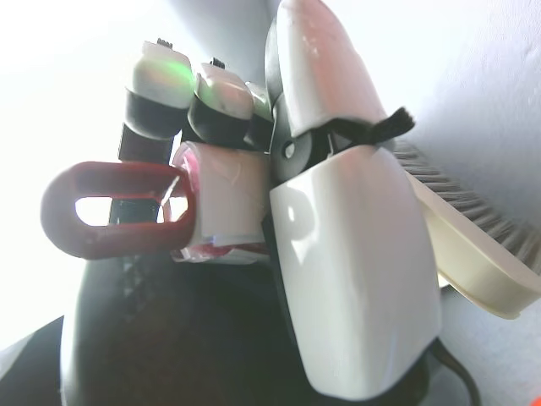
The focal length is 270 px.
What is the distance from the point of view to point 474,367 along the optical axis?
0.969 feet
